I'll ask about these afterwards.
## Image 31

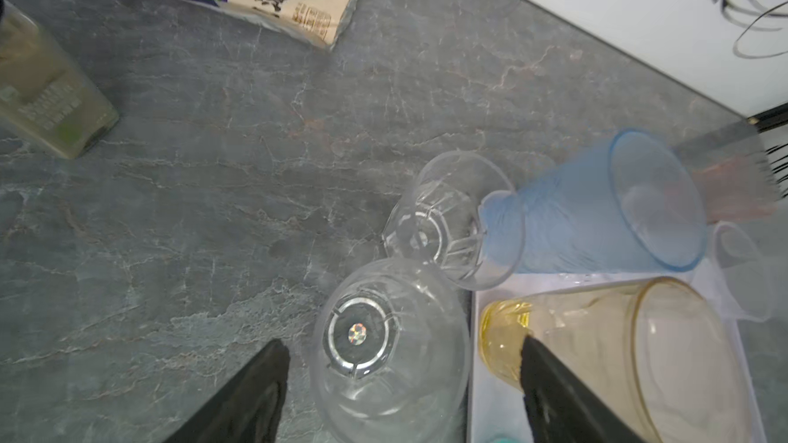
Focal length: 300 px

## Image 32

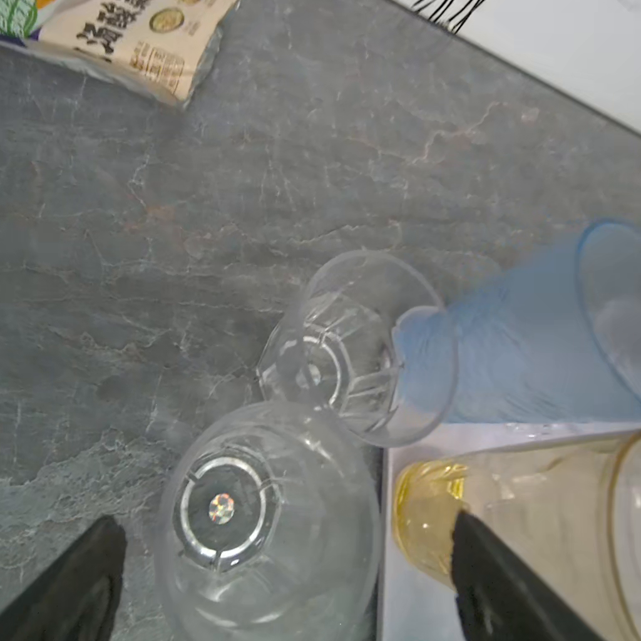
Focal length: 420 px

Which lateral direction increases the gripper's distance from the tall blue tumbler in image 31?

Left

